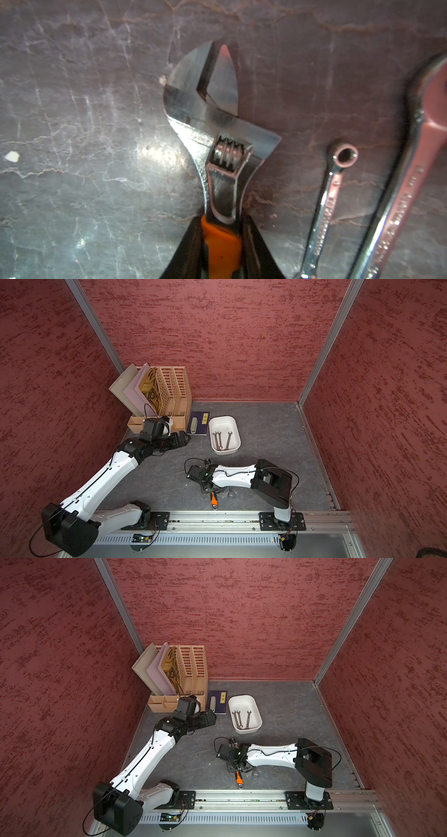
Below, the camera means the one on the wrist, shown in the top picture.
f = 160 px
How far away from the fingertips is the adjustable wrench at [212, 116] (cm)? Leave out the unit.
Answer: 6.3
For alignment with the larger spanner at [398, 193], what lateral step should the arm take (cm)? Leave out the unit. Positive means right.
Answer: 9.8
